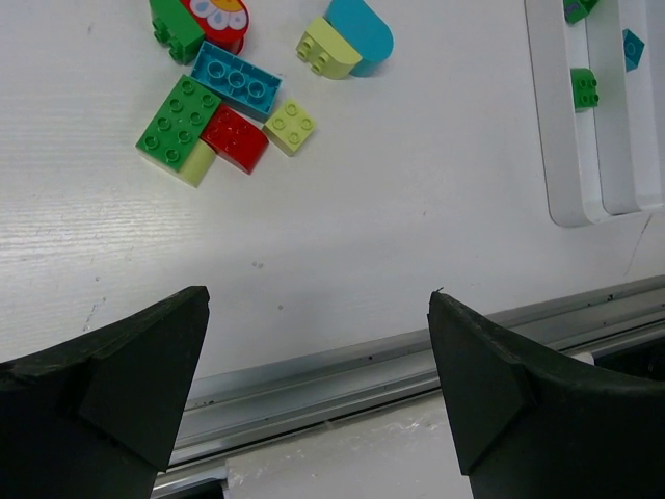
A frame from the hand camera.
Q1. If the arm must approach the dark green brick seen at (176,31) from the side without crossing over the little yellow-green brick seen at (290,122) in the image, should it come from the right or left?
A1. Left.

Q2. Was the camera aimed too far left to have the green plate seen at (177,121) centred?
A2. No.

